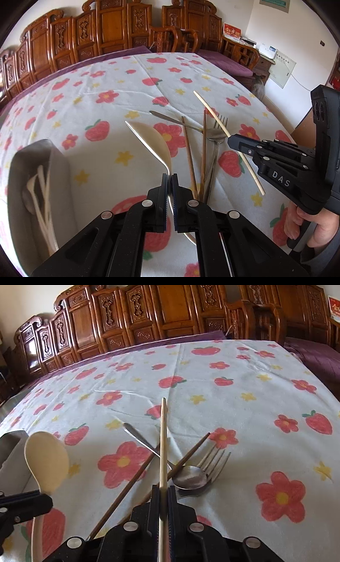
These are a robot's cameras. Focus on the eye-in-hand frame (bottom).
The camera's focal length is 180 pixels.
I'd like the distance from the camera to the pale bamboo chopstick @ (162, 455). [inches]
Measured from the camera, the pale bamboo chopstick @ (162, 455) is 5.6 in away.

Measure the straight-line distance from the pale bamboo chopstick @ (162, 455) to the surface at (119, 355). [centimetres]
Measured point to point, the pale bamboo chopstick @ (162, 455) and the surface at (119, 355) are 56.2 cm apart.

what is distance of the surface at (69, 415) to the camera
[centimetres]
The z-distance from the camera to the surface at (69, 415) is 33.6 cm.

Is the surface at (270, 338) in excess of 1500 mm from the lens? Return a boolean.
false

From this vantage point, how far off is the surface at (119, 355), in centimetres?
From where the picture was taken, the surface at (119, 355) is about 60.2 cm away.

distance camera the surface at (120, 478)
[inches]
The surface at (120, 478) sits 7.5 in from the camera.

